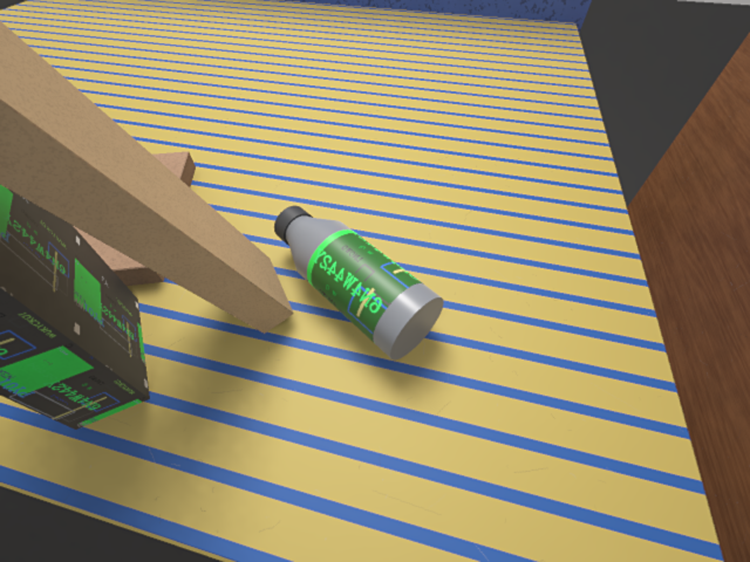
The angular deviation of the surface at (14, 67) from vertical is 21 deg.
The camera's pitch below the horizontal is 52 deg.
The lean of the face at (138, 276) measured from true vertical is 0 deg.
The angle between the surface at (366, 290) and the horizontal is 32 deg.
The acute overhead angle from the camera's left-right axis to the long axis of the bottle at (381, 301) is 46 deg.
